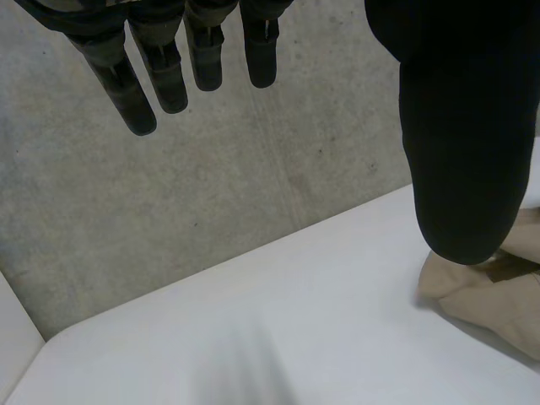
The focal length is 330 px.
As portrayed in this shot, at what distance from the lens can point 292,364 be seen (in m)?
0.373

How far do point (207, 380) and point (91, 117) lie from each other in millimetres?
492

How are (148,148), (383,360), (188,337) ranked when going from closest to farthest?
(383,360) → (188,337) → (148,148)

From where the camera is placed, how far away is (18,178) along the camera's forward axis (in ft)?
1.935

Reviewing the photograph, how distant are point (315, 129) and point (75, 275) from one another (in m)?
0.573

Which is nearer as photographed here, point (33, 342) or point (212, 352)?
point (212, 352)

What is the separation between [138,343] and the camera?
51.3 cm

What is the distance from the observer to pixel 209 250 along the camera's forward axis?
707 millimetres

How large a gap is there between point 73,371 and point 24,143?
15.65 inches

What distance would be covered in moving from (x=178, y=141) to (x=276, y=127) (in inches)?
7.90

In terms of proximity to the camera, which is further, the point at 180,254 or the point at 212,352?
the point at 180,254

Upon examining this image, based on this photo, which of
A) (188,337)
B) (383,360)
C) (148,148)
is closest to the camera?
(383,360)

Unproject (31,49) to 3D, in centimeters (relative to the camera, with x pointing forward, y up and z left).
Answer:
(55.7, 26.5, 40.6)

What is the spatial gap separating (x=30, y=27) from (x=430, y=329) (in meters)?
0.747

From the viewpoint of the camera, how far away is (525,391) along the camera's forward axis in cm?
26.8

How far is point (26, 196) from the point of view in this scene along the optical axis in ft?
1.965

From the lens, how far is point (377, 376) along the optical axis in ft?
1.061

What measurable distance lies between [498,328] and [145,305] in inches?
22.52

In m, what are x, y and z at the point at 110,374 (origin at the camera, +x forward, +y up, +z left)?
(0.461, -0.237, 0.226)

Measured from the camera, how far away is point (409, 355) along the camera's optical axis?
336 mm

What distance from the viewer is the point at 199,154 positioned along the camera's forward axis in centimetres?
66.3

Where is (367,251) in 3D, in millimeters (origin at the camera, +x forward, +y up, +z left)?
(570, -79, -166)

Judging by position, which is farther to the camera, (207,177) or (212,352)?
(207,177)
